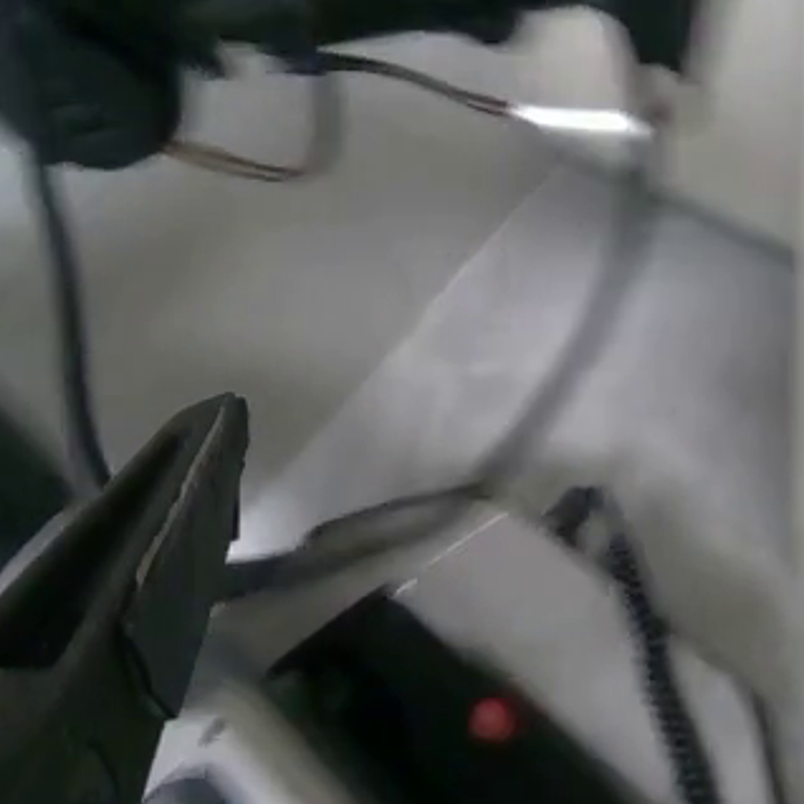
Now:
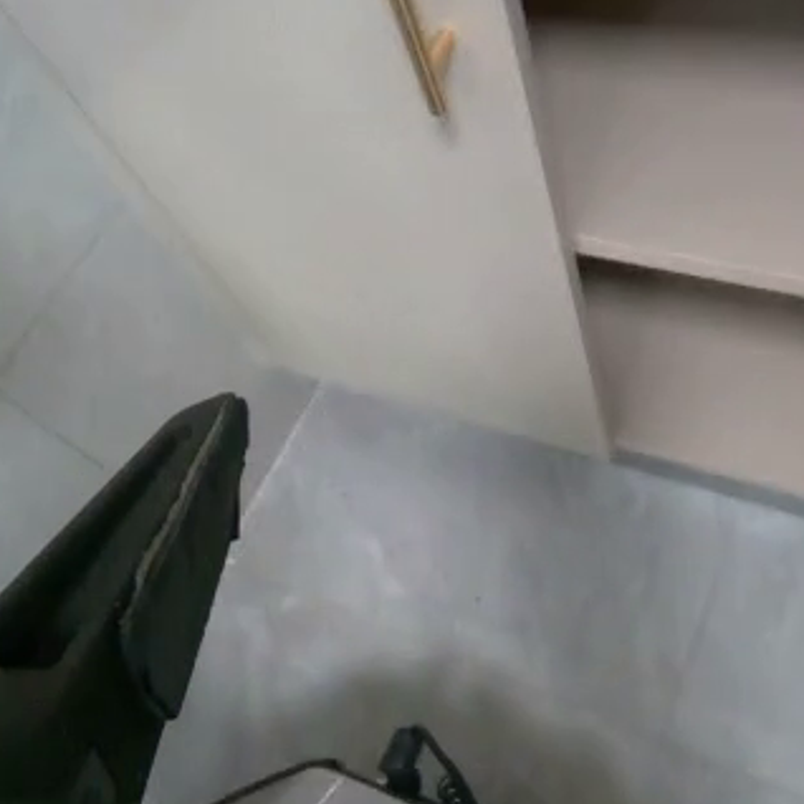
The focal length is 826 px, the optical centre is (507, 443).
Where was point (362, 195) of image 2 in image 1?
out of view
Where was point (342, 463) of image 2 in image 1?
[564, 244]
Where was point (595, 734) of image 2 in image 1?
[765, 571]
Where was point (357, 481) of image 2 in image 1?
[576, 264]
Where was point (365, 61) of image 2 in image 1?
out of view
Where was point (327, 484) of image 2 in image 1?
[544, 261]
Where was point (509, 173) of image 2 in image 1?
out of view
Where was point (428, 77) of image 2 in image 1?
out of view
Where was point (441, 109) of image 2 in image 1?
out of view
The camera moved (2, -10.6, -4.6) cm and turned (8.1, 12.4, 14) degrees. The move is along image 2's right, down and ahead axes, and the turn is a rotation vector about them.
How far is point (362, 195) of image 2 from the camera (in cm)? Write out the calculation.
Match in image 1: out of view, so can't triangulate
Estimated depth: about 51.6 cm
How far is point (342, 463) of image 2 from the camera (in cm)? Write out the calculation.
Match in image 1: (564, 244)
Lens distortion: small
Without the rotation = (564, 244) rotated by (-8.1, -12.4, -14) degrees = (351, 376)
Parallax in y = 376 - 463 = -87 px
Pixels from centre = 376 - 443 = -67 px
Depth = (focal length * move down - pixels from centre * move ahead) / parallax = (826 * (-10.6) - (-67) * (-4.6)) / (-87) = (-8755.6 - 308.2) / (-87) = -9063.8 / (-87) = 104.2 cm
